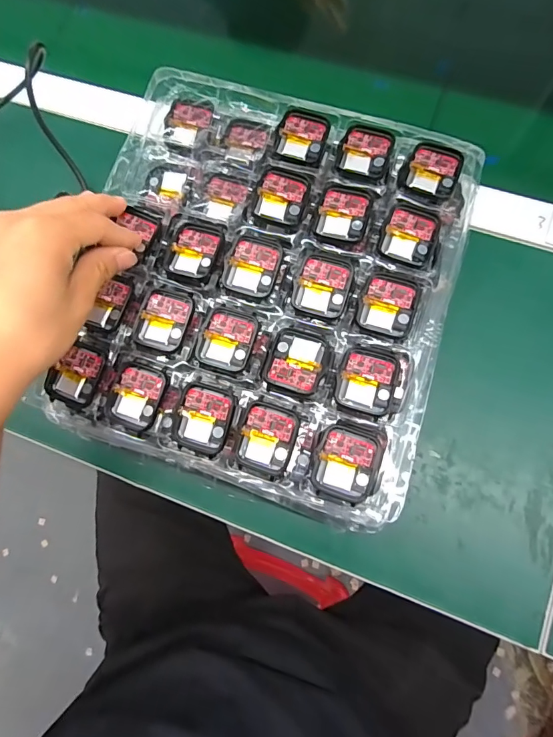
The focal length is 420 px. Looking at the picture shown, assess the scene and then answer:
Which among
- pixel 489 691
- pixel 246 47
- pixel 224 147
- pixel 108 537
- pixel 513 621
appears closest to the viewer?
pixel 513 621

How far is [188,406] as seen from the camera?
11.15 inches

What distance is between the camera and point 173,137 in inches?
13.38

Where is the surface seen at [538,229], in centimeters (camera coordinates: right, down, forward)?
(22.1, -11.7, 35.5)

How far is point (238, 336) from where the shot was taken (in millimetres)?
294

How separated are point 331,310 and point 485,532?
0.199 metres

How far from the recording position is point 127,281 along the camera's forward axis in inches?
12.21

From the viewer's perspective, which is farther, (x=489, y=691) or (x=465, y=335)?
(x=489, y=691)

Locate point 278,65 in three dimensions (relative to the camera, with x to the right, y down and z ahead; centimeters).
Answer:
(0.4, -76.4, 106.4)

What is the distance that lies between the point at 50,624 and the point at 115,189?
106.1 cm

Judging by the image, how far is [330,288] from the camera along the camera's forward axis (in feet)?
0.956

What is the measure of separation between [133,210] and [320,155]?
147 mm

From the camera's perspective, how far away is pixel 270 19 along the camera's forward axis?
97.7cm

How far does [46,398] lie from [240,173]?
0.220m

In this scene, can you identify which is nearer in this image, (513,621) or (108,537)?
(513,621)

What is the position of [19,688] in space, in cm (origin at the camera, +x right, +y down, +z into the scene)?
(-57.4, 71.6, 94.3)

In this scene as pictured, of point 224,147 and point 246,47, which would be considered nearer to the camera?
point 224,147

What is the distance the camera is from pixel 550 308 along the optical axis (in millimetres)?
336

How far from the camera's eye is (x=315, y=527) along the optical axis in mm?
314

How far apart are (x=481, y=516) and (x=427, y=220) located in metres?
0.219

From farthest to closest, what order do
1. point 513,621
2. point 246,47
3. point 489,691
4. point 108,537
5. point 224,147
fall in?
point 246,47, point 489,691, point 108,537, point 224,147, point 513,621

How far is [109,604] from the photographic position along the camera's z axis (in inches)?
19.91

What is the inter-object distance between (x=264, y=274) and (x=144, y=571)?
40.9 centimetres
